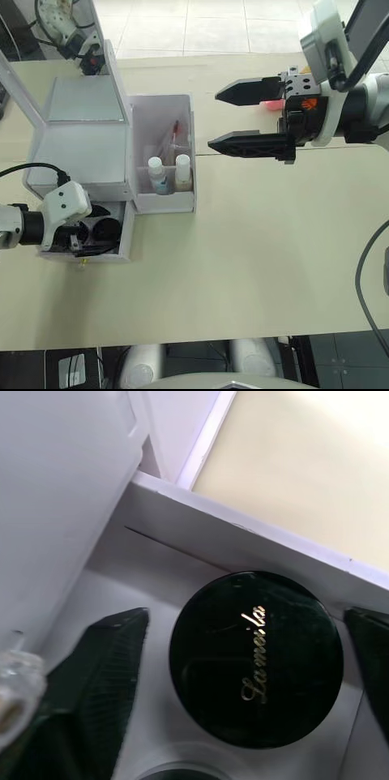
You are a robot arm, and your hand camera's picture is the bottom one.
Operator: I'd like to know the distance between the surface at 334,663 and the black compact seen at 255,657. Reply in plain English.
Robot: The straight-line distance between the surface at 334,663 and the black compact seen at 255,657 is 2.0 cm.
Operator: Not the pixel distance, the real one: how far is the surface at 24,610 from the surface at 242,458? Reply in plain English.
Robot: The surface at 24,610 and the surface at 242,458 sit about 12.8 cm from each other.
Operator: Estimate the extra distance from the camera to the surface at 242,458 compared with the surface at 43,513. Reply in plain English.
Robot: The distance from the camera to the surface at 242,458 exceeds that to the surface at 43,513 by 9.5 cm.
Operator: what depth is the black compact seen at 255,657 at
Reply in plain English.
Robot: The distance from the camera to the black compact seen at 255,657 is 7.8 cm.
Operator: In this picture, how far from the camera is the surface at 324,625? Reply in plain English.
Robot: Measured from the camera, the surface at 324,625 is 8.0 cm away.
Operator: How far off is the surface at 109,446 from the surface at 324,625? Reply in plain English.
Robot: The surface at 109,446 lies at a distance from the surface at 324,625 of about 6.7 cm.
